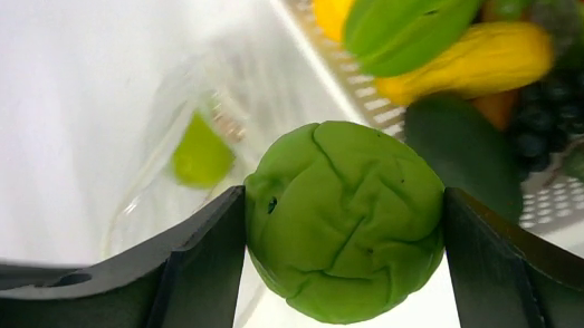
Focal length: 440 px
Question: Compare the depth of the round green cabbage-like toy and the white basket at 563,212; which is closer to the camera?
Answer: The round green cabbage-like toy

Question: Any idea how wide the round green cabbage-like toy is in centimetres?
Answer: 5.9 cm

Question: what's the real distance the round green cabbage-like toy at 344,203 to the white basket at 563,212
Give it in centimetres.
Answer: 19.4 cm

